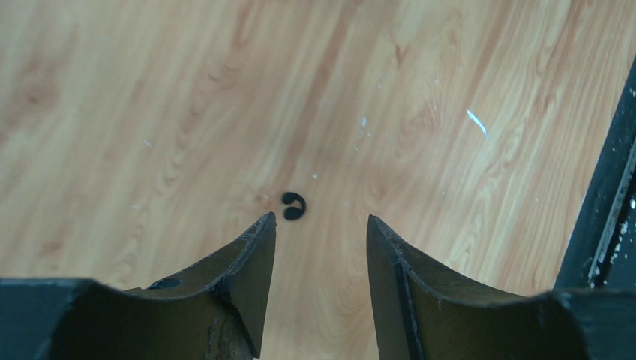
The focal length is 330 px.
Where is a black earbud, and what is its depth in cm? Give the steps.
Location: (295, 213)
Edge pixels: (293, 193), (293, 220)
Apparent size = 220 - 193 = 27 px
Real size ~ 2.6 cm
Depth = focal length * real size / apparent size = 330 * 2.6 / 27 = 31.8 cm
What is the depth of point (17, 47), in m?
0.349
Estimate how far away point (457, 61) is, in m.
0.311
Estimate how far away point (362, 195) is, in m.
0.308
